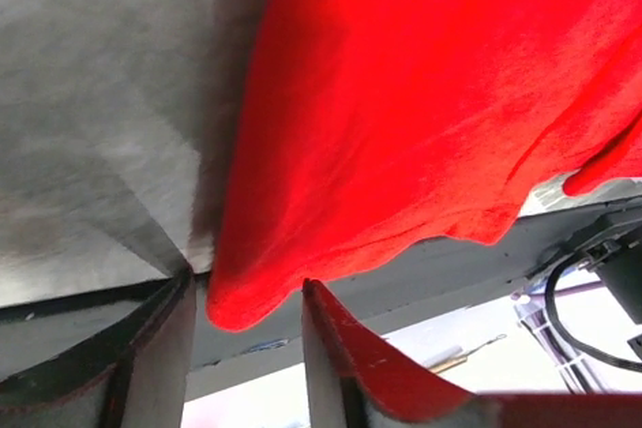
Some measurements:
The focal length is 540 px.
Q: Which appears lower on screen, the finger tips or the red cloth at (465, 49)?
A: the finger tips
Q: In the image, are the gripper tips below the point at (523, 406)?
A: no
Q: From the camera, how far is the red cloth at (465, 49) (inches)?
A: roughly 4.2 inches
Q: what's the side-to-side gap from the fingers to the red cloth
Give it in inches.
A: 1.8 inches right
